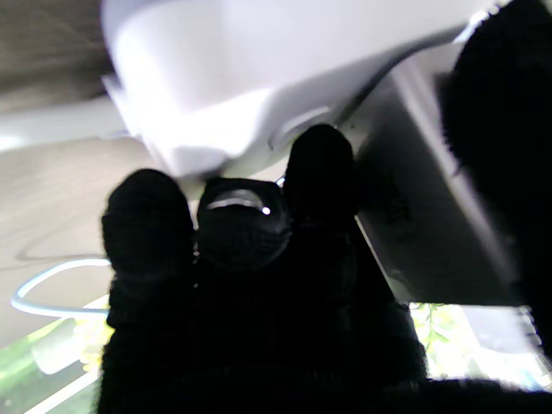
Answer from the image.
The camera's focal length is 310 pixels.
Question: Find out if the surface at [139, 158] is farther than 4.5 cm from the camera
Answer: yes

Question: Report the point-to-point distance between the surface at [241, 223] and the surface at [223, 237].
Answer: roughly 0.5 cm

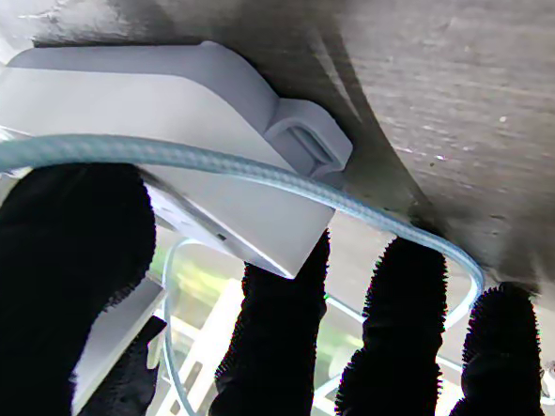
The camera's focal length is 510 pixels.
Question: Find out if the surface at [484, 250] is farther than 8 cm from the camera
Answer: yes

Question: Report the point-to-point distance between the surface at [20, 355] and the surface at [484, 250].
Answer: roughly 9.6 cm

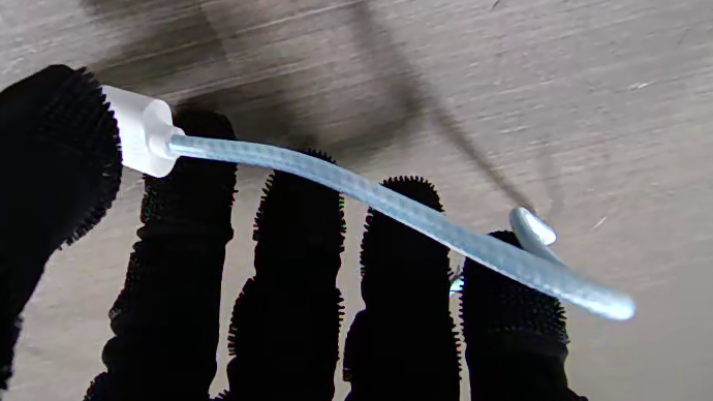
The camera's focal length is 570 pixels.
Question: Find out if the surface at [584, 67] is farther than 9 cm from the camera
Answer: yes

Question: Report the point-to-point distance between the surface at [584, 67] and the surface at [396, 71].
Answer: roughly 4.6 cm

